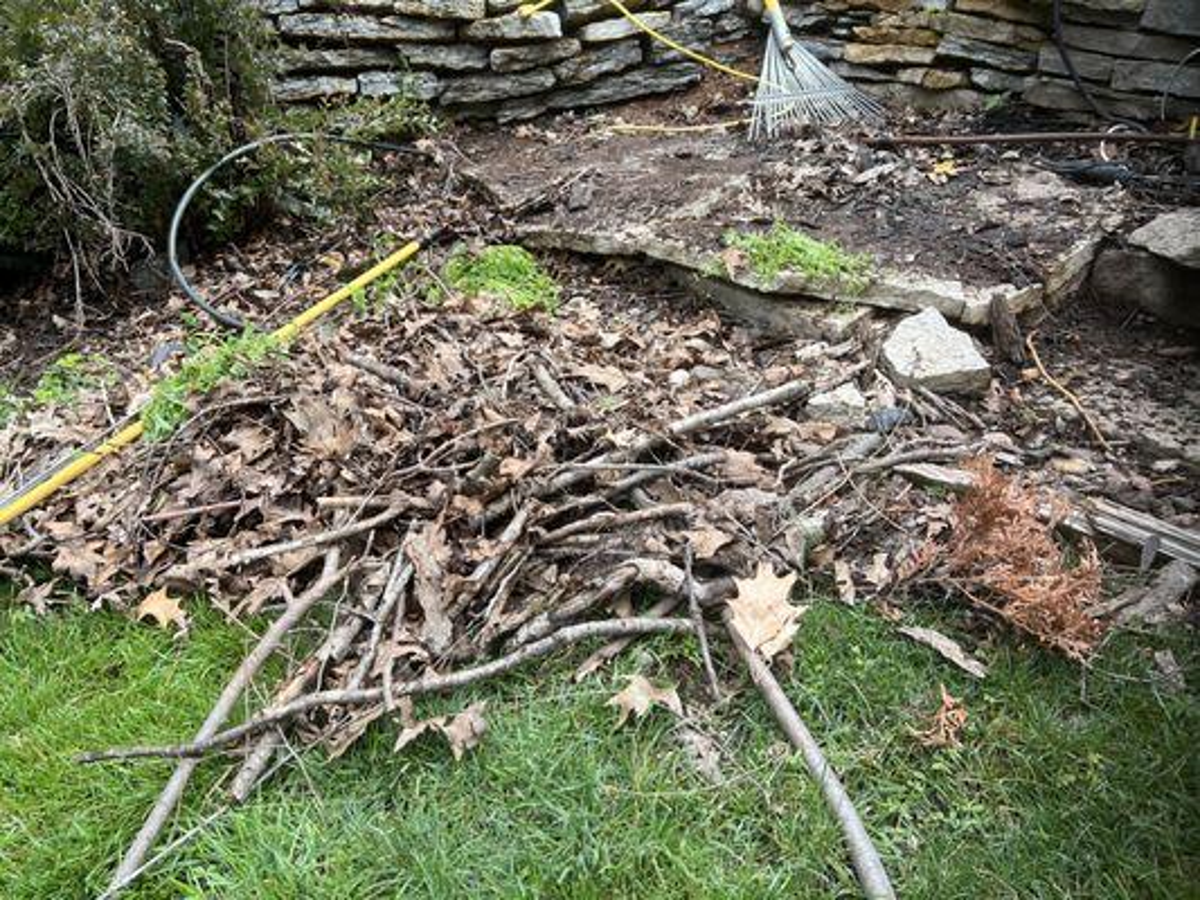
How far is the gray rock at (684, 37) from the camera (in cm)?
525.4
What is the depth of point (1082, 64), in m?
4.324
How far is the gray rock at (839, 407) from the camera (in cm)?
289.5
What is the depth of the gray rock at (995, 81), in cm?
459.8
